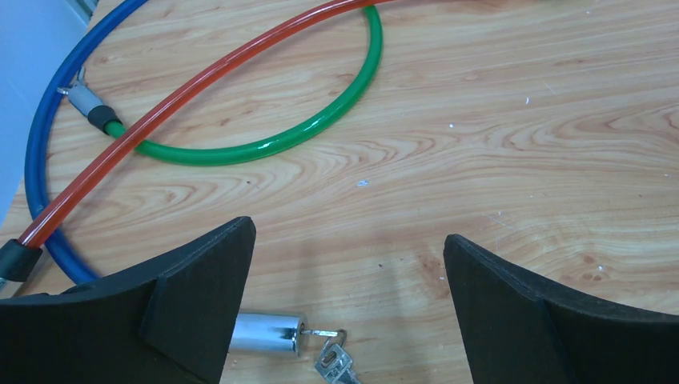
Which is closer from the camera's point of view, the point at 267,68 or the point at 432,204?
the point at 432,204

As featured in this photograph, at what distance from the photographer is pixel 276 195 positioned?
0.829 ft

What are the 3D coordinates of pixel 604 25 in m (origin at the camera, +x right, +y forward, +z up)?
(0.225, 0.298, 0.149)

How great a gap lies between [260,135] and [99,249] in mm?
144

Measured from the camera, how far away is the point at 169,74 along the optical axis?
33.5cm

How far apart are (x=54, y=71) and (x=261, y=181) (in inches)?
11.74

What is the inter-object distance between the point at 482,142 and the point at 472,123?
1.8 cm

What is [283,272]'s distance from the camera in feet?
0.733

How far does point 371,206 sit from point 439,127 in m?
0.084

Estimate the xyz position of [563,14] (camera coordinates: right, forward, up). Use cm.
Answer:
(19.8, 31.0, 16.4)

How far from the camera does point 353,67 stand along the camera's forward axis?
0.308 meters

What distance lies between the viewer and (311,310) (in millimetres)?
210

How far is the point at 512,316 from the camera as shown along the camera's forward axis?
0.092 metres

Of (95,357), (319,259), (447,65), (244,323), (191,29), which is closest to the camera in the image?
(95,357)

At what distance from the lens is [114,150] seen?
0.264 metres

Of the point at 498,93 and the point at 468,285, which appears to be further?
the point at 498,93

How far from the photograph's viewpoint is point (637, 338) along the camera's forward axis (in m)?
0.054
